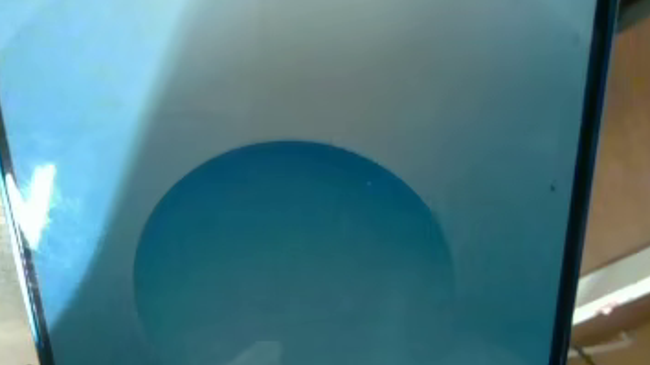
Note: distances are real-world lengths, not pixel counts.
The estimated distance from the spot at pixel column 37, row 37 to the spot at pixel column 162, row 129 is 18 millimetres.
From the lens, the spot at pixel column 54, row 136 is about 76 millimetres away.
The range from the camera to the spot at pixel column 33, row 210 is 79 millimetres.
Measured in 3D, the distance from the spot at pixel column 54, row 136 to the spot at pixel column 164, row 250 is 20 millimetres.
The spot at pixel column 414, row 237 has a depth from the camera of 79 millimetres.
Relative to the camera, the spot at pixel column 362, row 336 sits at a depth of 84 millimetres.
The spot at pixel column 164, row 250 sits 81 millimetres from the camera.
